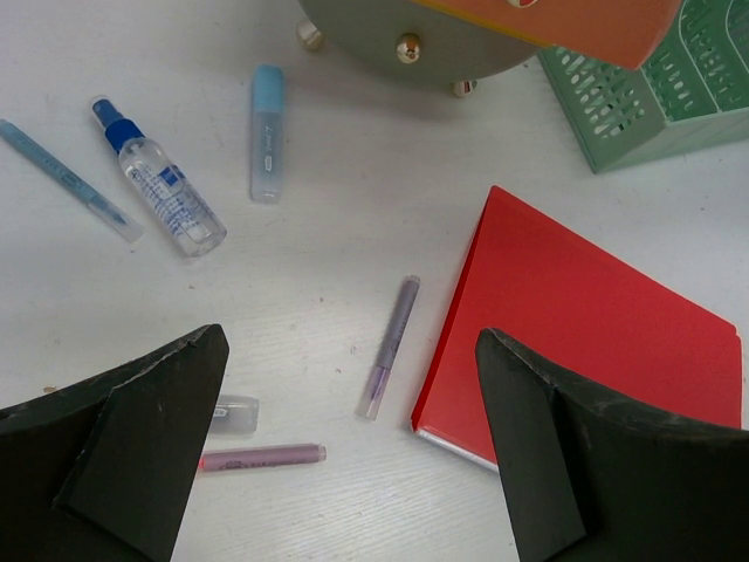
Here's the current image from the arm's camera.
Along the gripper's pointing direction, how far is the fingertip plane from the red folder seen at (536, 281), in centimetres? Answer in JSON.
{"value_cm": 18.6}
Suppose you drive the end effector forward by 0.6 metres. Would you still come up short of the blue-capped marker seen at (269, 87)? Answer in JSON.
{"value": false}
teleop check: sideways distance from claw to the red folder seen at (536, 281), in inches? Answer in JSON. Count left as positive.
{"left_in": -6.3}
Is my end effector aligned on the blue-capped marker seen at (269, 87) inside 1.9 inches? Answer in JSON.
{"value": false}
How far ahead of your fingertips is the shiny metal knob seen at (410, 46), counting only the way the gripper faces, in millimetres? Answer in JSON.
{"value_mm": 302}
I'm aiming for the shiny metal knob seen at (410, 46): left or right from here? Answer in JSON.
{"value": "right"}
